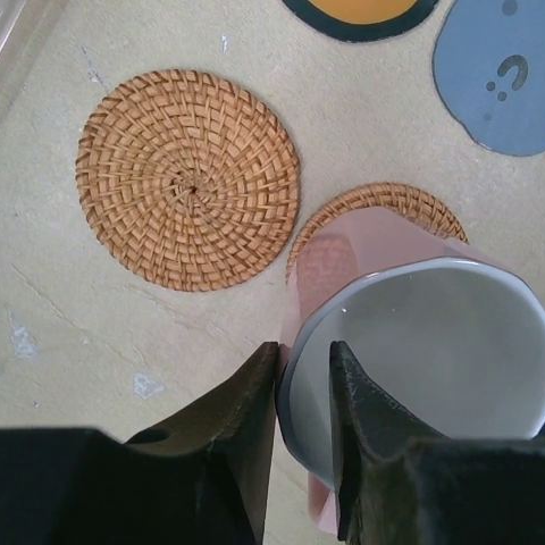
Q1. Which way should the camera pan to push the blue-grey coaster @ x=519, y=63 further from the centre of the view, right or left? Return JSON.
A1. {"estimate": "left"}

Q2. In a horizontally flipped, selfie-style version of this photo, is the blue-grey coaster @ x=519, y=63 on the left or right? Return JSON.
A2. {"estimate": "left"}

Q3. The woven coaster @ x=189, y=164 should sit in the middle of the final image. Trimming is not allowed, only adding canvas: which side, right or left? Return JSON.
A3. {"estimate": "left"}

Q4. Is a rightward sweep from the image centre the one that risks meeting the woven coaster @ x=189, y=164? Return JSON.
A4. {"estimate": "no"}

